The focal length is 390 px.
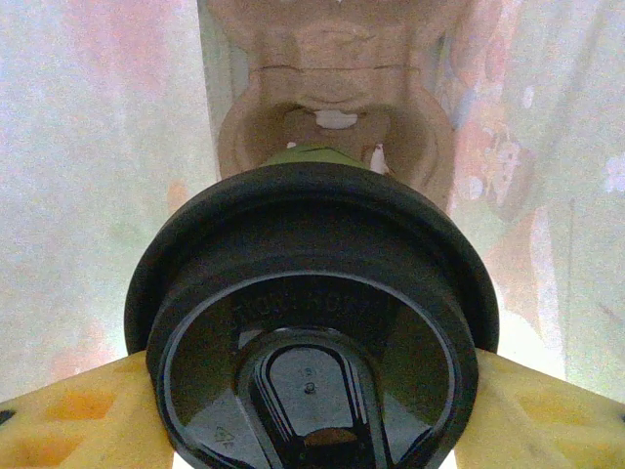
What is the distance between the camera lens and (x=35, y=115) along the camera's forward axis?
0.696ft

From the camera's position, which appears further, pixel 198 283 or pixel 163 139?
pixel 163 139

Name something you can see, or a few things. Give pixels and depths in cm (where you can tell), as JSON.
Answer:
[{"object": "takeout coffee", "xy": [312, 293], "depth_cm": 7.2}, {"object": "brown carrier insert", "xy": [332, 88]}]

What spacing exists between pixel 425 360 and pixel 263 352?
32mm

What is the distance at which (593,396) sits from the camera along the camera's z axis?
0.229 feet

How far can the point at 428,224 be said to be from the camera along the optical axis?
0.08m

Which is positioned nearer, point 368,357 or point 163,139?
point 368,357

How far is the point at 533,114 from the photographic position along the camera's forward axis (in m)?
0.20

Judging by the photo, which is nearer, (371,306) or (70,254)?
(371,306)

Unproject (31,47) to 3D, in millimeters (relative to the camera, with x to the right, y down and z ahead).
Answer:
(-143, -96, 195)

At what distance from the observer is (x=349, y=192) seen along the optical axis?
7.9 centimetres

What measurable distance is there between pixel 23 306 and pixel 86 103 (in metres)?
0.17

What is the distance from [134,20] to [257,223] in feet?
0.56

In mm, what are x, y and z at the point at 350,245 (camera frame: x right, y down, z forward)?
(7, 2, 70)

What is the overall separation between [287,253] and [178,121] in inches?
6.84

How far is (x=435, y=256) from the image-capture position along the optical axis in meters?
0.08

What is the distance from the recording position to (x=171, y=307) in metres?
0.07

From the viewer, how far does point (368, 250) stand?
7.0 cm
